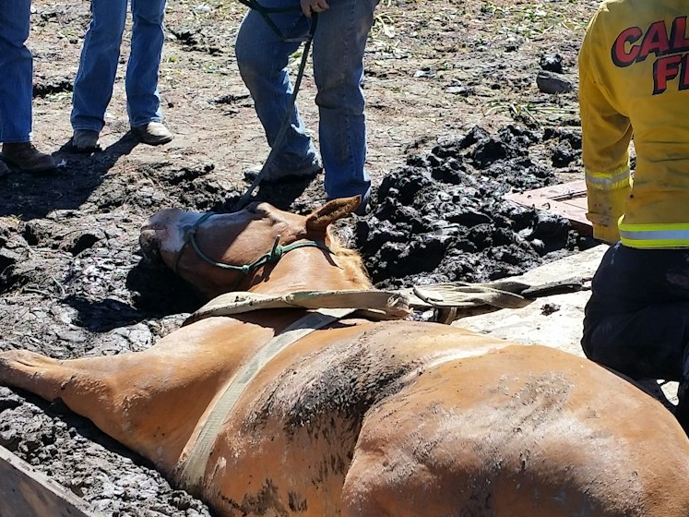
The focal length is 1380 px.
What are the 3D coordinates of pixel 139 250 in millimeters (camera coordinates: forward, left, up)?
(5663, 836, 31)

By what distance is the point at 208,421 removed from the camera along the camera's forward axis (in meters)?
4.18

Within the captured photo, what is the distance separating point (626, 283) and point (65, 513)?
2.23m

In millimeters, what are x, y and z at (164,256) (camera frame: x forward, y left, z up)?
(5433, 705, 8)

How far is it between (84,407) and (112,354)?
468mm

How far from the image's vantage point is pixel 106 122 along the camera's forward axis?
8.13 meters

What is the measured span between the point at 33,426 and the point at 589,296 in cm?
203

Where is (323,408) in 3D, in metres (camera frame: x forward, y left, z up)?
(3.75, 0.06, -0.41)

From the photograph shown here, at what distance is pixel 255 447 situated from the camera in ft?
12.9

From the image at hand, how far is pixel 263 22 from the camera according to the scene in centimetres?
660

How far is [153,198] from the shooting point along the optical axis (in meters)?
6.81

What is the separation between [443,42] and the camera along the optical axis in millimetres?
9805

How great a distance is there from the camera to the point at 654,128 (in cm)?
434

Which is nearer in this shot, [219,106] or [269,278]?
[269,278]

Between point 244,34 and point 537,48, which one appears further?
point 537,48

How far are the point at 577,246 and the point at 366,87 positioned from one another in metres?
3.02

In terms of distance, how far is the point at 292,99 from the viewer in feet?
22.1

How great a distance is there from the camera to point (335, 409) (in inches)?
147

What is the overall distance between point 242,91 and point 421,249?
3195 mm

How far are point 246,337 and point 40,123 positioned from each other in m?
4.08

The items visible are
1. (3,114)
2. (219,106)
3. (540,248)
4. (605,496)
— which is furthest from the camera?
(219,106)

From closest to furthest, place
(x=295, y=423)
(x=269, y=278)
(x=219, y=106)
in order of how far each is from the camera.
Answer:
(x=295, y=423), (x=269, y=278), (x=219, y=106)
